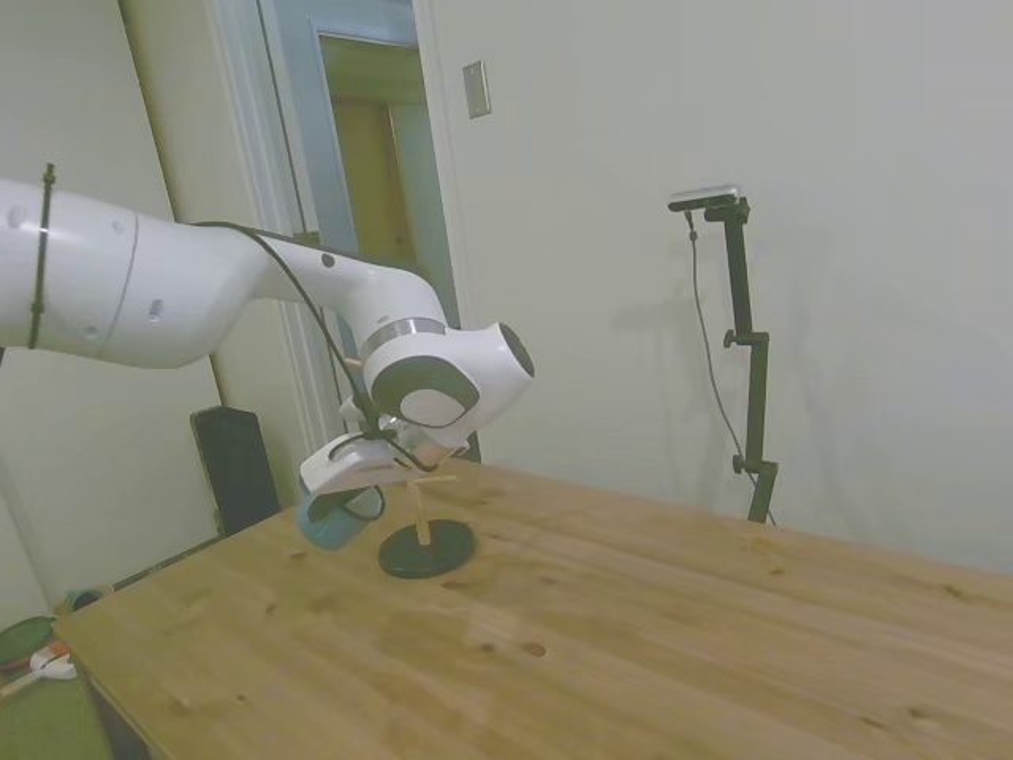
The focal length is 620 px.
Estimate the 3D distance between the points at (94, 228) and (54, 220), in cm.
2.1
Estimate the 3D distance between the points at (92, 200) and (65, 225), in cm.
3.9
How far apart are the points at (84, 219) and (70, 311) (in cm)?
6.0
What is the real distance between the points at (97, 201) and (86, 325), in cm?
8.6
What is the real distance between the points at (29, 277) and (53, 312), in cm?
2.4
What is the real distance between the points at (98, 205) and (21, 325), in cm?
9.3
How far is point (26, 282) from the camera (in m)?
0.377
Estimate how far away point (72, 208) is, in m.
0.399
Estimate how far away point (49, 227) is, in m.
0.384
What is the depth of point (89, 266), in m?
0.394
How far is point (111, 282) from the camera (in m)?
0.402
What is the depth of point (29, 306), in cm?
38.3
